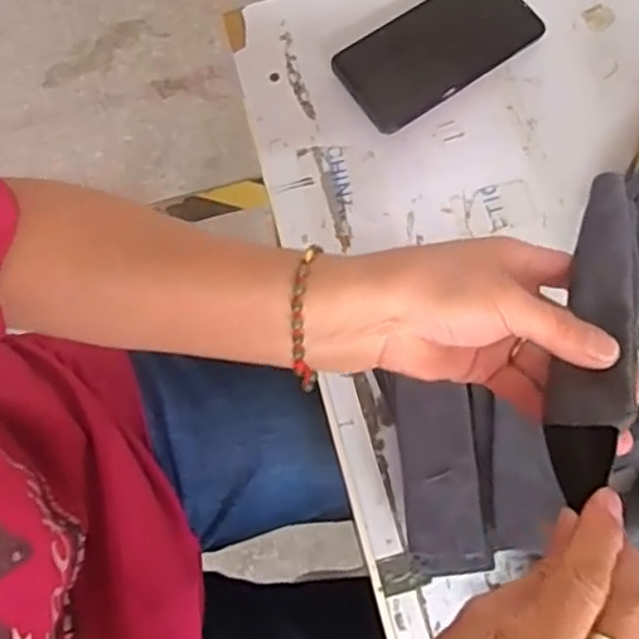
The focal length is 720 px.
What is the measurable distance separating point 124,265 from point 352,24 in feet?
1.041

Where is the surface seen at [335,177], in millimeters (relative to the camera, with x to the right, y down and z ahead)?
(12, -110, 539)

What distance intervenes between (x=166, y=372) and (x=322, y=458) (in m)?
0.131

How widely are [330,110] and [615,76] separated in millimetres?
232

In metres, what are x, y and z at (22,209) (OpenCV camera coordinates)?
(-0.156, -0.058, 0.369)

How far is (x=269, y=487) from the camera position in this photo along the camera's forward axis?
22.39 inches

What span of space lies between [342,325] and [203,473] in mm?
248

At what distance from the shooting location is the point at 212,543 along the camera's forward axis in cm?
60.9

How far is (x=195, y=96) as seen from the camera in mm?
1383

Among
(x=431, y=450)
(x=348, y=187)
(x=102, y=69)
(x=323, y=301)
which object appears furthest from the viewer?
(x=102, y=69)

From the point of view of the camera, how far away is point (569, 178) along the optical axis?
543 mm

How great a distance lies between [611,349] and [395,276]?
0.361ft

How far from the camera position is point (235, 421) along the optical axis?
554mm

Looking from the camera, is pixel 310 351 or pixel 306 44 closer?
pixel 310 351

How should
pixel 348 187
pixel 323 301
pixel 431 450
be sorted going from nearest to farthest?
1. pixel 323 301
2. pixel 431 450
3. pixel 348 187

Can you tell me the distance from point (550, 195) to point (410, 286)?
0.252m

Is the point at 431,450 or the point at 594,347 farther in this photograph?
the point at 431,450

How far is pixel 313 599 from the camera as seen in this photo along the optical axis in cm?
62.0

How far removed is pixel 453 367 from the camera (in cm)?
37.0

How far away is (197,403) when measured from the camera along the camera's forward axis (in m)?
0.550

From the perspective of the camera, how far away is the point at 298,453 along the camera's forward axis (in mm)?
558

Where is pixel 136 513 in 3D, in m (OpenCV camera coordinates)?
(-0.113, 0.115, 0.474)
